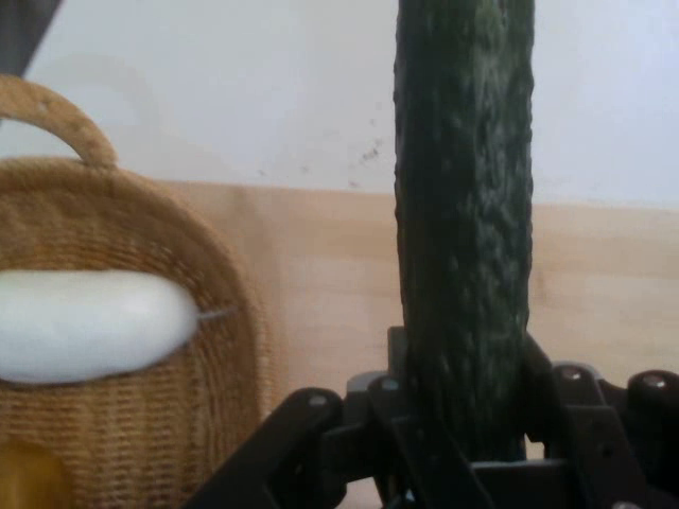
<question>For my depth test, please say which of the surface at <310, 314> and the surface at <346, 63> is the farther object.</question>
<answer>surface at <346, 63></answer>
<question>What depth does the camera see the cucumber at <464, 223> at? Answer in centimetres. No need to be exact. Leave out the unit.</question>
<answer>13</answer>
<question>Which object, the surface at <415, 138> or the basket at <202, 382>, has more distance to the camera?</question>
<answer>basket at <202, 382></answer>
